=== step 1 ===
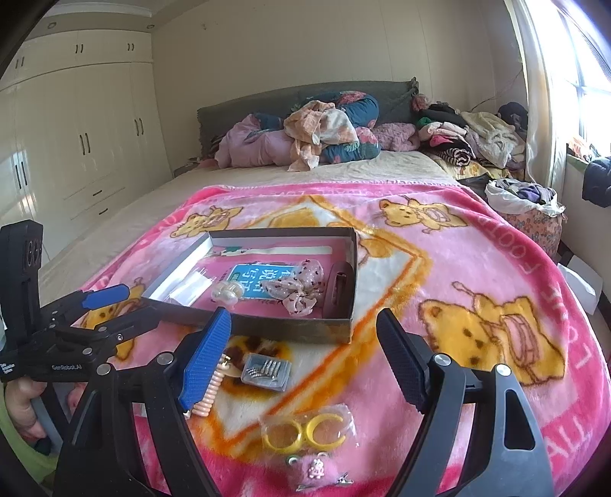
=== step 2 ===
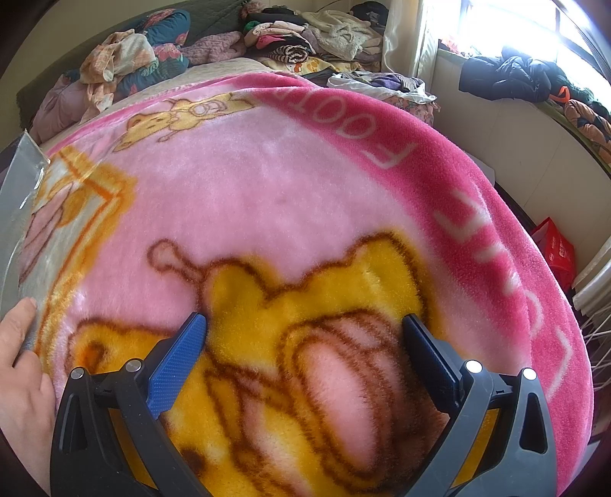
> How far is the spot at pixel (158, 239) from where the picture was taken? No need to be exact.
118 mm
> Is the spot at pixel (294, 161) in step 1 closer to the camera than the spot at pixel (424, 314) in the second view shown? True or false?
false
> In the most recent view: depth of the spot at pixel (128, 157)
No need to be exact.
191 mm
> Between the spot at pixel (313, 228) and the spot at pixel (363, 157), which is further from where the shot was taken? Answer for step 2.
the spot at pixel (363, 157)
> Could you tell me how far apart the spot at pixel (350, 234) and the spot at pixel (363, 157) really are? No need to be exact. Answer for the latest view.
84 mm
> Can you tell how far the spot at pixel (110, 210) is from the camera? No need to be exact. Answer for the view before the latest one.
1814 mm
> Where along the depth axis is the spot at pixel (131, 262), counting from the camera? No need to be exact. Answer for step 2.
107 mm
